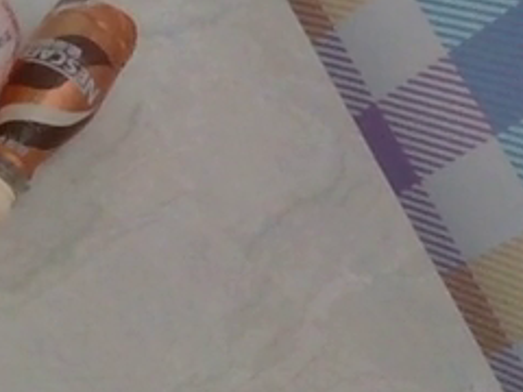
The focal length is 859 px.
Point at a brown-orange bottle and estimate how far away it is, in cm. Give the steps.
Pixel: (42, 94)
Opposite edges: (3, 89), (75, 134)
Size in the image = √((75 - 3)² + (134 - 89)²) = 85 px
Physical size ≈ 4.7 cm
Distance = focal length × physical size / size in the image = 859 × 4.7 / 85 = 47.5 cm
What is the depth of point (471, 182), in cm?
79.1
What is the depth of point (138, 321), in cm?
51.1
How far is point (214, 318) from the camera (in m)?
0.552
